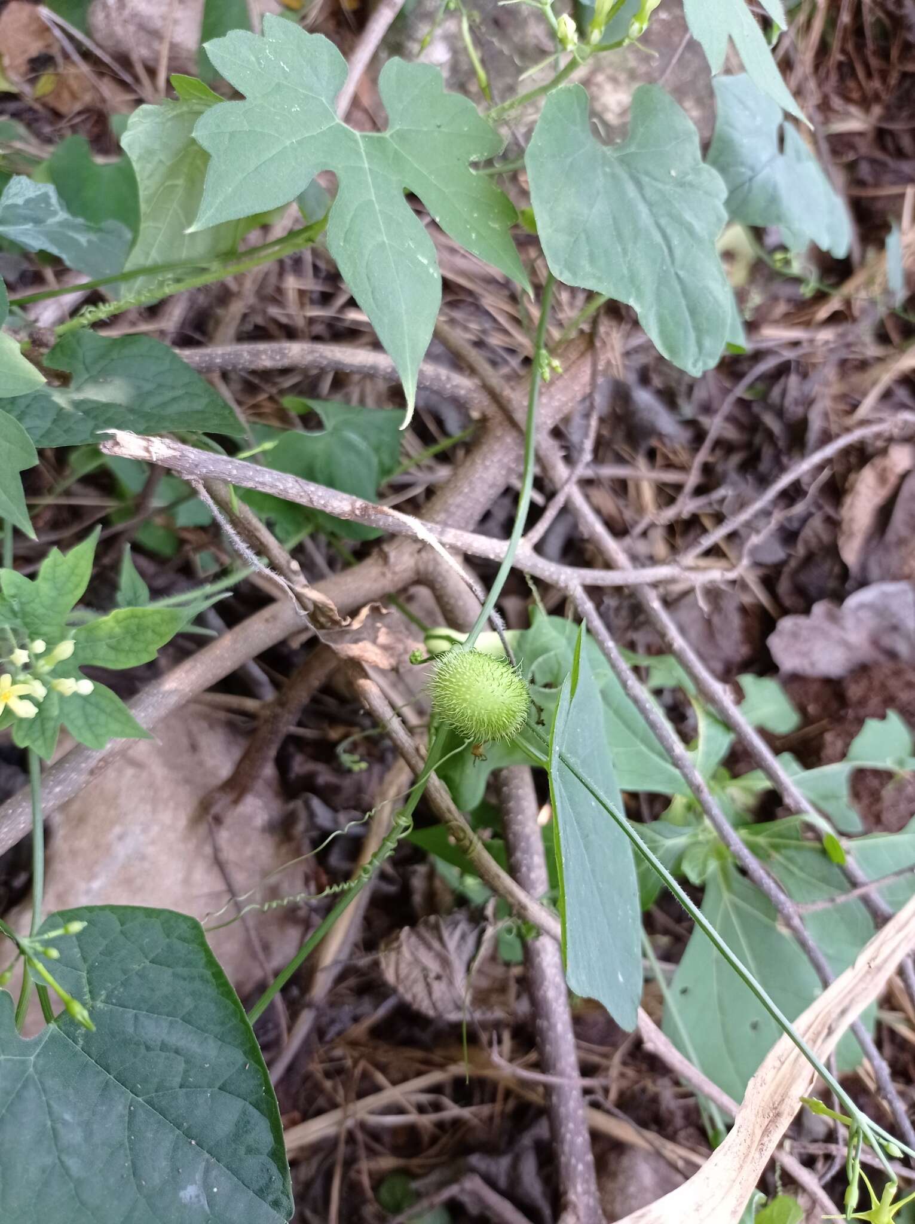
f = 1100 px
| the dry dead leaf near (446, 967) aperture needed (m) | 0.032 |
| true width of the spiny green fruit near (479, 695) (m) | 0.023 |
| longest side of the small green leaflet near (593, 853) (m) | 0.087 |
